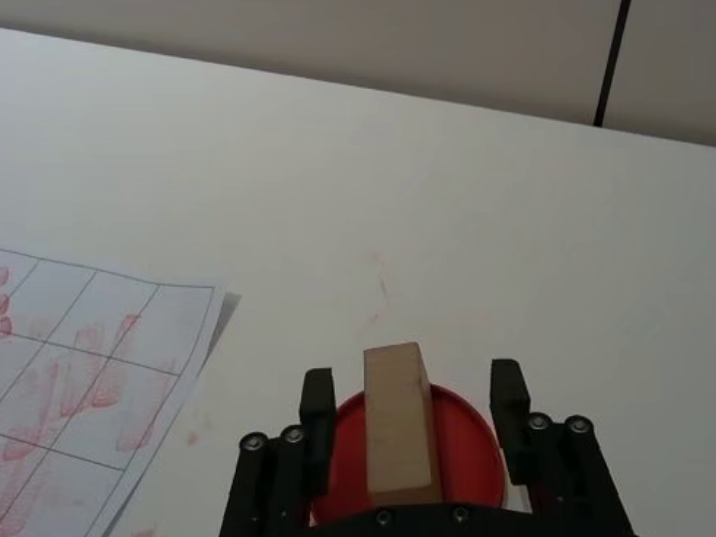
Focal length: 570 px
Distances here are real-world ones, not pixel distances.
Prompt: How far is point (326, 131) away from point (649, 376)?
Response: 21.4 centimetres

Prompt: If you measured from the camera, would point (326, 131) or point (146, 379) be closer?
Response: point (146, 379)

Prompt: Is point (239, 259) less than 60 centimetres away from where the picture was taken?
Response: yes

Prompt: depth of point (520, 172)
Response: 30.2 centimetres

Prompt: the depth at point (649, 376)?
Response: 22.9 centimetres

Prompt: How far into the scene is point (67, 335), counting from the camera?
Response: 27.0 centimetres

